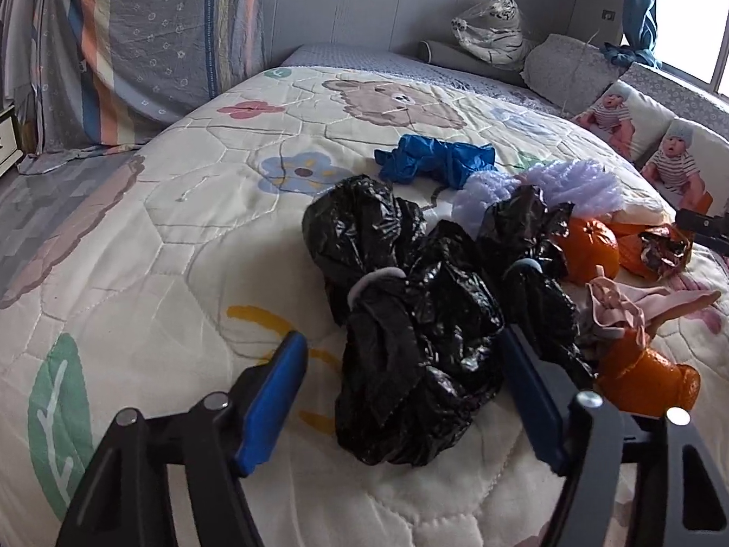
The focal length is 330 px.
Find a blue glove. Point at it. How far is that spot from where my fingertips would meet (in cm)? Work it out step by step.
Where the fingertips would meet: pixel (401, 336), depth ≈ 13.1 cm
Blue glove: pixel (435, 157), depth ≈ 27.3 cm
Ahead = object depth − fingertip depth = 27.3 − 13.1 = 14.2 cm
Right of the fingertips ≈ 2.8 cm
Down from the fingertips ≈ -11.2 cm
Straight-line distance = √(ahead² + right² + down²) = √(14.2² + 2.8² + (-11.2)²) = 18.3 cm
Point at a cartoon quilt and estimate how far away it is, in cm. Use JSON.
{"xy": [131, 260], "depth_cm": 15.1}
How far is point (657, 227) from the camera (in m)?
0.230
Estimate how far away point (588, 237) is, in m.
0.206
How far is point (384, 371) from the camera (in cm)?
9.7
